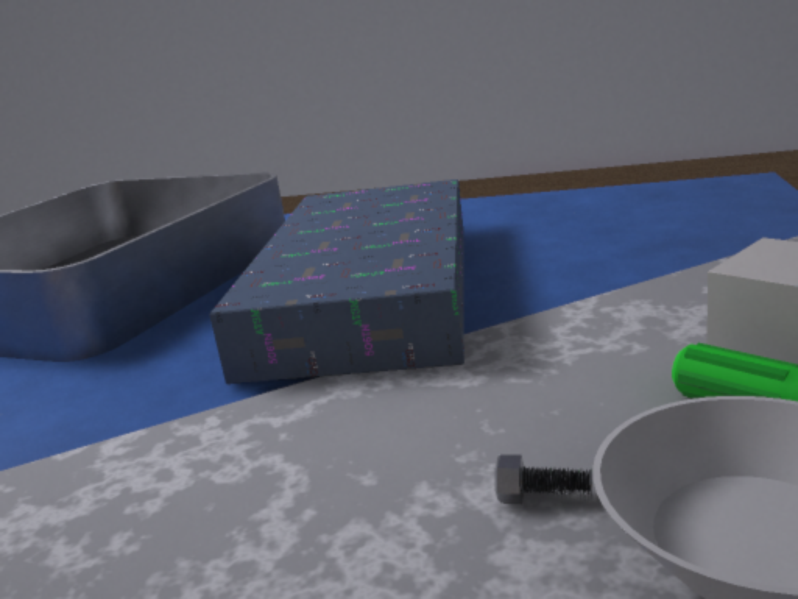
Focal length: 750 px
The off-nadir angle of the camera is 69°.
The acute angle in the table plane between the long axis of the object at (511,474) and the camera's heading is 73°.
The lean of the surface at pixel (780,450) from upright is 37°.
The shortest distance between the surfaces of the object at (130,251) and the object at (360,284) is 3.1 cm.
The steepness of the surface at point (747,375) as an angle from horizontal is 53°.
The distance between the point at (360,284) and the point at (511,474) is 16.1 cm.
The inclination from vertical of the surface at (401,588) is 90°.
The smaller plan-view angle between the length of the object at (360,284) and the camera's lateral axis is 86°.
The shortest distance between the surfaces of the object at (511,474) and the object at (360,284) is 10.7 cm.
